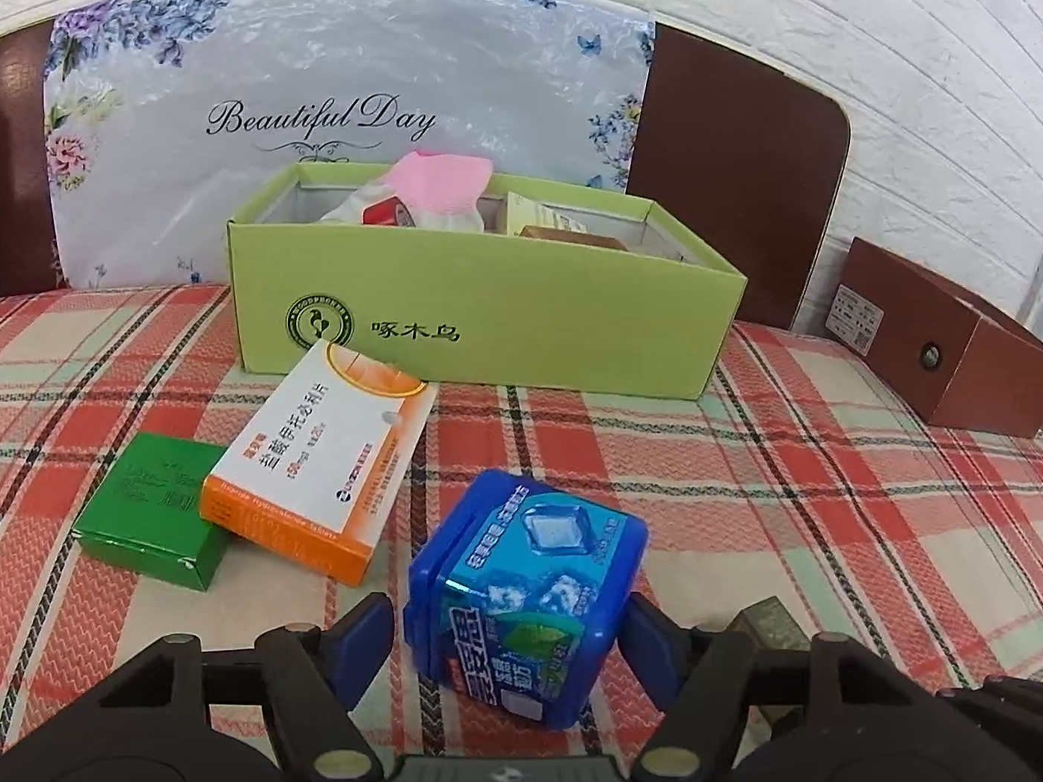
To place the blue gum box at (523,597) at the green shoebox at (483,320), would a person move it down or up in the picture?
up
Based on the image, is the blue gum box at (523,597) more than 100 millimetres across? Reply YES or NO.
NO
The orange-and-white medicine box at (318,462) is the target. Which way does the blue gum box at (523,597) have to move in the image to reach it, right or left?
left
